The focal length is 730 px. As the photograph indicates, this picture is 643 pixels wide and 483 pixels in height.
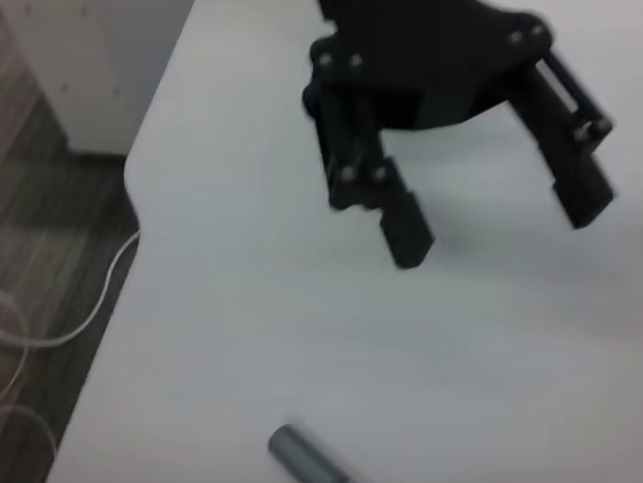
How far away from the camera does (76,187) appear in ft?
4.80

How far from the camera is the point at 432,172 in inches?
14.40

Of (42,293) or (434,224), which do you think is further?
(42,293)

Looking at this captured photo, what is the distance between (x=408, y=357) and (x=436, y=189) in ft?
0.32

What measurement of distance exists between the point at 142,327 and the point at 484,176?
0.18m

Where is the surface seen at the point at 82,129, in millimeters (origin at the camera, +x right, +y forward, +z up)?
(-458, 1434, 215)

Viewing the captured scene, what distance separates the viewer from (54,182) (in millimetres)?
1474

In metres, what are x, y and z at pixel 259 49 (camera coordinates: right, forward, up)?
(-0.037, 0.441, 0.115)

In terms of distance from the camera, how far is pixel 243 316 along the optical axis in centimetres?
31.9

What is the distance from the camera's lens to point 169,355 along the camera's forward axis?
309mm

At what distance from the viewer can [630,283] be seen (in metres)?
0.31

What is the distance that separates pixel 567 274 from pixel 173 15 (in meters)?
0.97

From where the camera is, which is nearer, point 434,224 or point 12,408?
point 434,224

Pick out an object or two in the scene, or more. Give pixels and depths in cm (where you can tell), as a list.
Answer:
- wood-grain floor (19, 237): 138.8 cm
- white cable (77, 331)

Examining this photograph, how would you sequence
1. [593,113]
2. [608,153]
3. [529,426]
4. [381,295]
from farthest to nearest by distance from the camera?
1. [608,153]
2. [381,295]
3. [529,426]
4. [593,113]

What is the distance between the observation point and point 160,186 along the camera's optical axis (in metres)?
0.37

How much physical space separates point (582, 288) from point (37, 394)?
1.05 meters

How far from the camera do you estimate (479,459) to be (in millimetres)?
270
